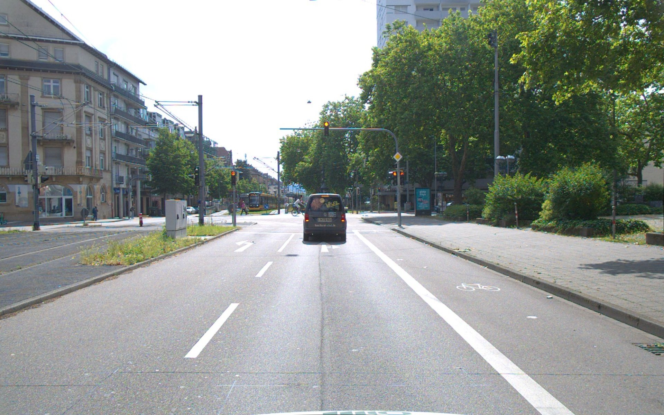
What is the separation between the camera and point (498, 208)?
92.5 ft

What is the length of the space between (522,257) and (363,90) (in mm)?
41447

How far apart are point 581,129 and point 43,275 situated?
46.7 meters

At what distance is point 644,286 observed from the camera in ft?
30.0

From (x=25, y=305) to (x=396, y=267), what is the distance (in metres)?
7.89

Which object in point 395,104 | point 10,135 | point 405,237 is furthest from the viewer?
point 10,135

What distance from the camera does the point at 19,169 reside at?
58.2 meters

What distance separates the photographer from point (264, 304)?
8.50 meters

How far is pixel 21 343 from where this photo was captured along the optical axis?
6.01 metres

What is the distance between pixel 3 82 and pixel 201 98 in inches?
1448

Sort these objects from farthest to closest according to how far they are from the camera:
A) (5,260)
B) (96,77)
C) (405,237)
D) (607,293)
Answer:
1. (96,77)
2. (405,237)
3. (5,260)
4. (607,293)

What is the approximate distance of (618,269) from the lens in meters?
11.1

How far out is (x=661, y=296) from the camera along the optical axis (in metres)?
8.28

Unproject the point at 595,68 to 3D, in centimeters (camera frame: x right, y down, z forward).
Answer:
(751, -376, 1626)

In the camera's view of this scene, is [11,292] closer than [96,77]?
Yes

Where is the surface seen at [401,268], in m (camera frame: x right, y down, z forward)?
(1.51, 1.44, 13.17)

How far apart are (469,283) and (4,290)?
26.8ft

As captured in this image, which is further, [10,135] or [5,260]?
[10,135]

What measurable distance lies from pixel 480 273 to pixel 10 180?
58677mm

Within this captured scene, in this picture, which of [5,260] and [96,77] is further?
[96,77]

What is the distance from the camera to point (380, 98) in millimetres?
53302

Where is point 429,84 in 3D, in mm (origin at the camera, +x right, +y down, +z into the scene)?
(7182, -8834, 43417)

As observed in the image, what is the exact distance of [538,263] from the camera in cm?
1287
